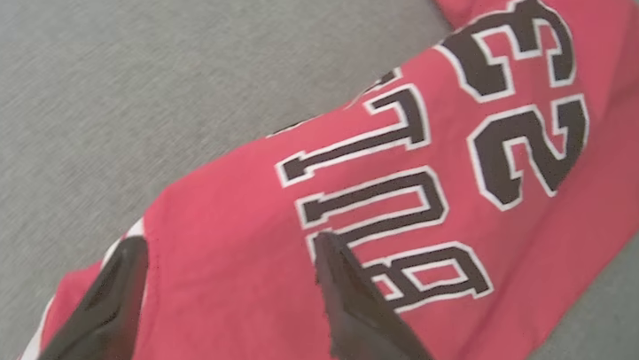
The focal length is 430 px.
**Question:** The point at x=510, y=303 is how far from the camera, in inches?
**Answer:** 8.5 in

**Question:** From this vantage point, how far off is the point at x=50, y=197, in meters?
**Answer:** 0.184 m

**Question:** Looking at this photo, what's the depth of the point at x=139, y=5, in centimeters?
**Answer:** 24.0 cm

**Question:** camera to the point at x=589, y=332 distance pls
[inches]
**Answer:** 9.5 in

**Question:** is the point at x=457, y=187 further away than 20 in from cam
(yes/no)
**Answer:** No

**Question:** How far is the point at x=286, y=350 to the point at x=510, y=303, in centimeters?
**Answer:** 11.1 cm

